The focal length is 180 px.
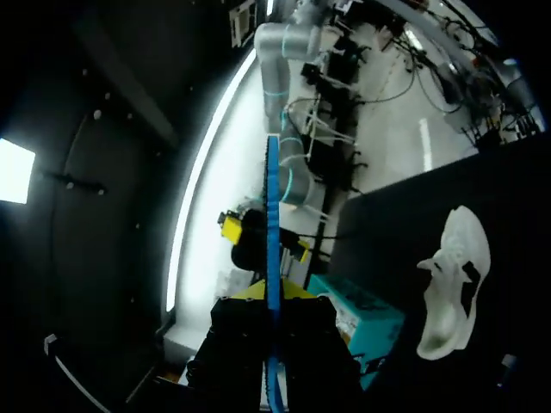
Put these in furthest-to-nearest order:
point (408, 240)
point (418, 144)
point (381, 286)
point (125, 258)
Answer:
point (125, 258)
point (418, 144)
point (381, 286)
point (408, 240)

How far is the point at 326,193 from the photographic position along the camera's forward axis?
3265mm

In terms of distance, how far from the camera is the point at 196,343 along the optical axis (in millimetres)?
2511

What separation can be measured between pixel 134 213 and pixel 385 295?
3.34m

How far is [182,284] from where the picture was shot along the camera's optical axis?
302.0cm

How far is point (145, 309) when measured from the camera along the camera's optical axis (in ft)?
8.27

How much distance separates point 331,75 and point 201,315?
592.1 centimetres

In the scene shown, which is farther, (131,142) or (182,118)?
(182,118)

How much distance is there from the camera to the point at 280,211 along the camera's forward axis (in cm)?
316.6

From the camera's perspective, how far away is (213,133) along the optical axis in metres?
2.96

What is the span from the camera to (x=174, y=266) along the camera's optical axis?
8.607 ft

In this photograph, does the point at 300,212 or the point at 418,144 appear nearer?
the point at 418,144

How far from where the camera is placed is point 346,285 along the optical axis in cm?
59.0

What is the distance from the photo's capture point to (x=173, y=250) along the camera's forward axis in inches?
100.05

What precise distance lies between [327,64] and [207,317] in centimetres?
603.2

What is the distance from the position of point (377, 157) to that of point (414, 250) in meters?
1.96

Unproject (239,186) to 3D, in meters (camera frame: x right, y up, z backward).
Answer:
(-0.661, 0.452, -3.161)

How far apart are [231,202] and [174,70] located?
8.765ft

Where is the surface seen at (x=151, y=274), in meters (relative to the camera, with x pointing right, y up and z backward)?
(-2.304, -1.149, -2.631)

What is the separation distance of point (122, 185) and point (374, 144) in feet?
11.76

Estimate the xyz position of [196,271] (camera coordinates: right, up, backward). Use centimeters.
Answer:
(-150.3, -111.9, -304.2)

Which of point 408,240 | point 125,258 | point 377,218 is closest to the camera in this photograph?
point 408,240
